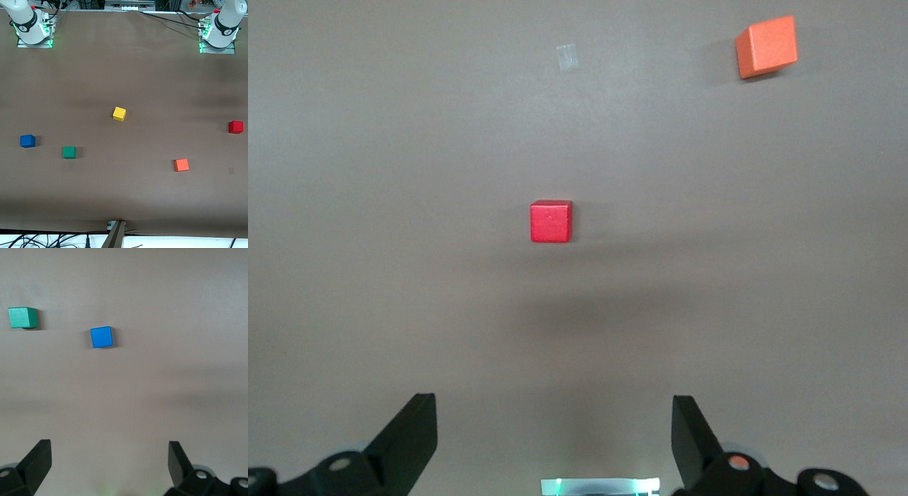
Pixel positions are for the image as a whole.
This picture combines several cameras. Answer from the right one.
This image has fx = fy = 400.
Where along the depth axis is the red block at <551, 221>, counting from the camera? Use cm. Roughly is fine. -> In camera coordinates, the red block at <551, 221> has a depth of 51 cm.
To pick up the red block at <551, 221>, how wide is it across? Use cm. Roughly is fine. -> The physical width of the red block at <551, 221> comes out to 5 cm.
